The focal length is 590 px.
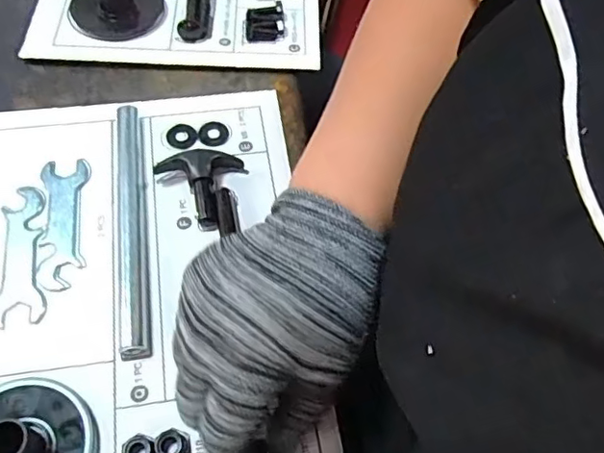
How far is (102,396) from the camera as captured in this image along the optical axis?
0.32 meters

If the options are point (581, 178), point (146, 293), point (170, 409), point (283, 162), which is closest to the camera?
point (581, 178)

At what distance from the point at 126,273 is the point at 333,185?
0.15 metres

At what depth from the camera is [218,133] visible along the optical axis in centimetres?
41.5

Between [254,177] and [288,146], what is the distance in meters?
0.04

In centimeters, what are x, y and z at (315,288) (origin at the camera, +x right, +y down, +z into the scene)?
(0.6, 2.6, 24.6)

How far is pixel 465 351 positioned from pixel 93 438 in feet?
0.69

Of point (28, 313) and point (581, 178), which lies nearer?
point (581, 178)

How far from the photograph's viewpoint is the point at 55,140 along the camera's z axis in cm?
40.3

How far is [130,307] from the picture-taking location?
34.4cm

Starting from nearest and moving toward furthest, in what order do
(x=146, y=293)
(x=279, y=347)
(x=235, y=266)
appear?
(x=279, y=347)
(x=235, y=266)
(x=146, y=293)

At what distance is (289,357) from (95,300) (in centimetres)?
15.9

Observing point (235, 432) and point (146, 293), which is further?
point (146, 293)

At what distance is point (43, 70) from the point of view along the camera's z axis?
43.9 cm

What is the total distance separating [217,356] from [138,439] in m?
0.10

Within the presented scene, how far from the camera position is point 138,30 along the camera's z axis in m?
0.46

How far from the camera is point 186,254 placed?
1.204ft

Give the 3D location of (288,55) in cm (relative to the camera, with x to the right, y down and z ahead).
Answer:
(-1.1, -13.4, 45.8)

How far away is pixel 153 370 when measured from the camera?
1.071 feet

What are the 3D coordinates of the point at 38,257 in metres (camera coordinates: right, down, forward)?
(-0.161, 0.019, 0.357)

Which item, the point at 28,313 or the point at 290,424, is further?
the point at 28,313

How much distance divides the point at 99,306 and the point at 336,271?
164 millimetres

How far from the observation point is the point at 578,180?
15.1 cm
